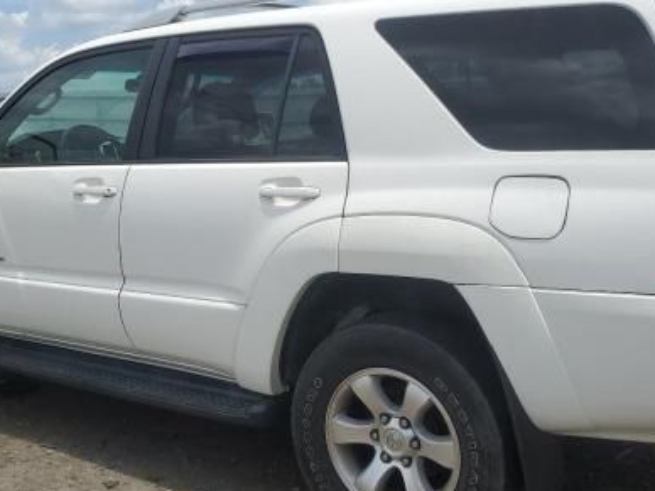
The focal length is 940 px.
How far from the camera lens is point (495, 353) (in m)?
2.89

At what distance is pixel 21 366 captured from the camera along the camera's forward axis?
14.1ft

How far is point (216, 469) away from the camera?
406cm

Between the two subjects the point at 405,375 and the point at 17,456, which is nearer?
the point at 405,375

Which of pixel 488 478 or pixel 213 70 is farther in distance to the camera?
pixel 213 70

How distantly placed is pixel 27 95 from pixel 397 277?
228 centimetres

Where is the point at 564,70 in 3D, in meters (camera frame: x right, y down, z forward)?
(0.72, -0.53, 2.86)

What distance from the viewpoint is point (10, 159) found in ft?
14.4

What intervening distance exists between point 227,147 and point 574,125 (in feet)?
4.52

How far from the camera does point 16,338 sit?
4.50m

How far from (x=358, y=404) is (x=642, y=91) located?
55.1 inches

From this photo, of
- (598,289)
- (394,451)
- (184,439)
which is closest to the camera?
(598,289)

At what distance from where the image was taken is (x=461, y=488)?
299 cm

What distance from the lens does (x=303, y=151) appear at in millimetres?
3367

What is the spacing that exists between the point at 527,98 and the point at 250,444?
2209 mm

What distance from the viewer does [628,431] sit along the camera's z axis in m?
2.78

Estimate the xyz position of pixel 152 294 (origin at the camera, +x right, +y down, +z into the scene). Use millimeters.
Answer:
(-694, 195, 3716)

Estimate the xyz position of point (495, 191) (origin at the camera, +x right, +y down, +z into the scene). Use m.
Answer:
(0.51, -0.16, 2.87)

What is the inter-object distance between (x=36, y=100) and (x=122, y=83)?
0.56m

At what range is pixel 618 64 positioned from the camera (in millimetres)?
2768

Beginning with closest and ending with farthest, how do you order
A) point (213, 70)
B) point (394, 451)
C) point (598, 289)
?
point (598, 289) → point (394, 451) → point (213, 70)

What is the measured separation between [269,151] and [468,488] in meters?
1.39
